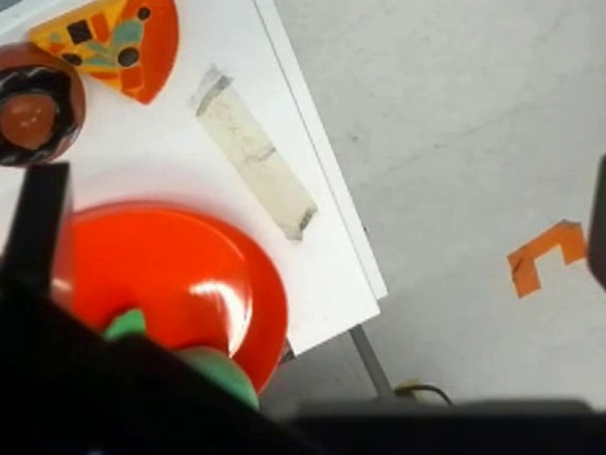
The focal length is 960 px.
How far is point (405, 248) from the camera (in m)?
1.685
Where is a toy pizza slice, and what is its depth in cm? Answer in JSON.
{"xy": [110, 37], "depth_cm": 45.1}
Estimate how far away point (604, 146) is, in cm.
168.2
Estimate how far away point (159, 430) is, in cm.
8.5
